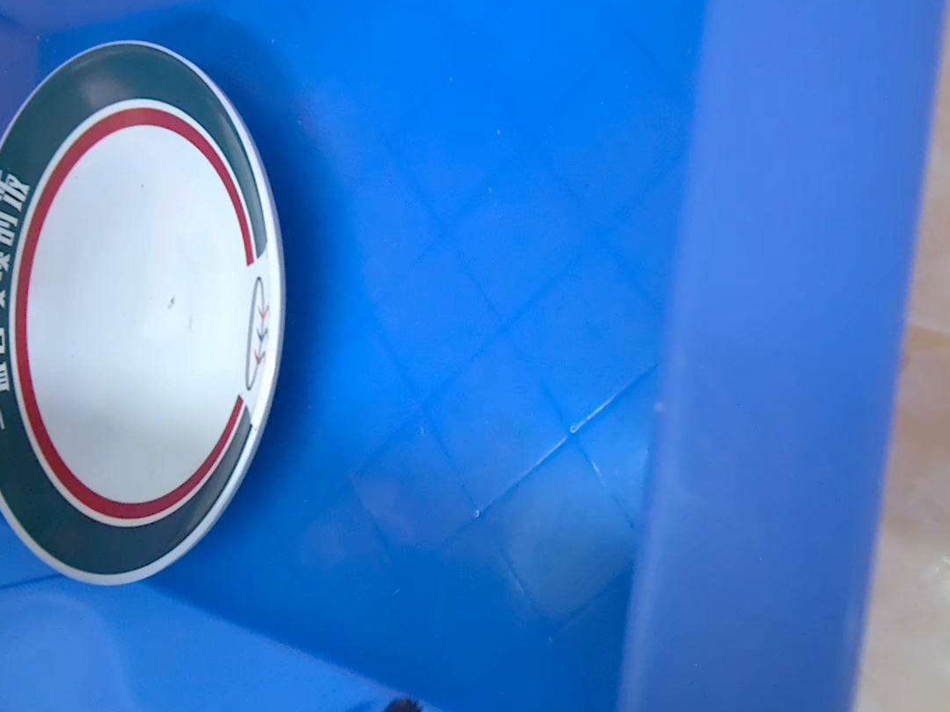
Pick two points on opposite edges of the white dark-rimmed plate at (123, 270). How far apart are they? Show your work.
Actual size ≈ 17.5 cm
Edges: (92, 582), (151, 45)
Size in the image = √((151 − 92)² + (582 − 45)²) = 540 px
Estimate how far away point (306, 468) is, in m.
0.196
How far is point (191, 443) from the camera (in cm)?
20.4
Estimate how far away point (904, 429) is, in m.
0.131
